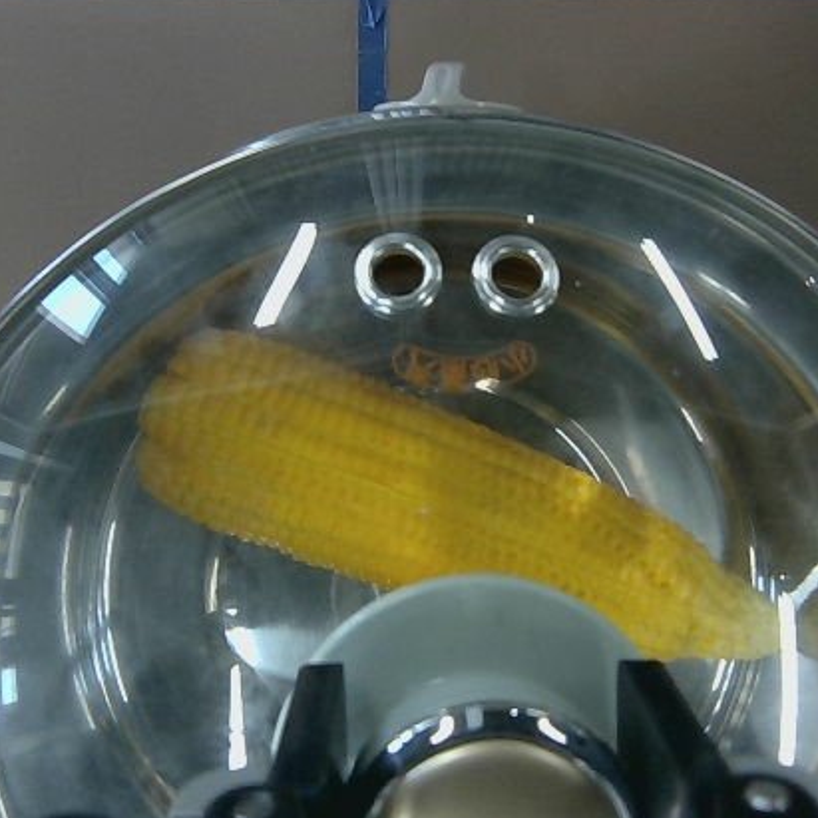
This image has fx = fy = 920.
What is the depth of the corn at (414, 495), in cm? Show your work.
True size: about 16.8 cm
Opposite edges: (145, 400), (776, 623)
Apparent size = sqrt((776 - 145)^2 + (623 - 400)^2) = 669 px
Depth = focal length * true size / apparent size = 920 * 16.8 / 669 = 23.1 cm
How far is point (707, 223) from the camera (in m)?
0.205
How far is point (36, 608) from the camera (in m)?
0.216
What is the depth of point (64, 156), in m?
0.315
